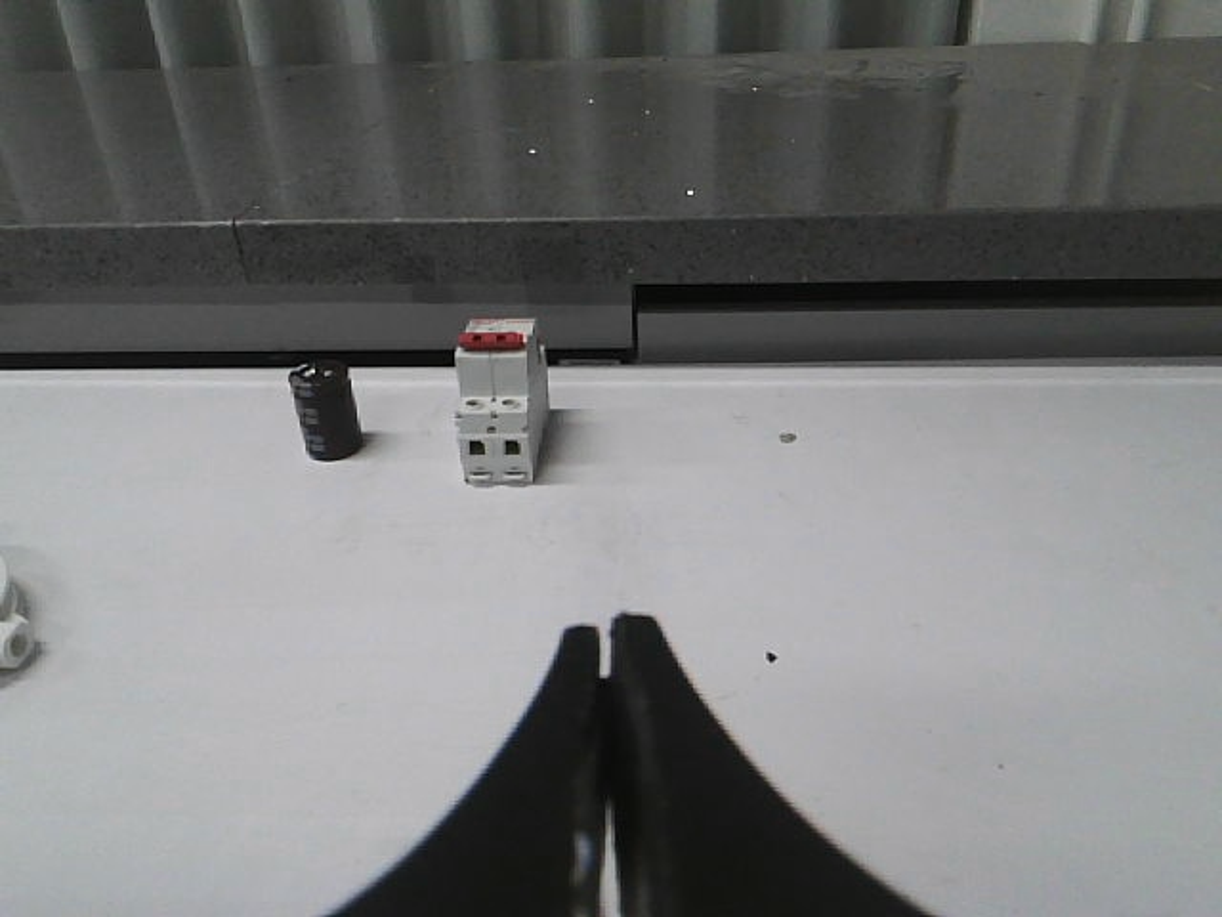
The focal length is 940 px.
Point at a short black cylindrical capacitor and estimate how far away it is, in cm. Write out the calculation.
Position in the image: (319, 383)
Opposite edges: (315, 361), (337, 460)
Apparent size = √((337 − 315)² + (460 − 361)²) = 101 px
Physical size ≈ 5.3 cm
Depth = focal length × physical size ÷ apparent size = 940 × 5.3 ÷ 101 = 49.3 cm
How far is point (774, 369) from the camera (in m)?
0.569
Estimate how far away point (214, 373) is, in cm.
59.7
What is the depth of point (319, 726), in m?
0.338
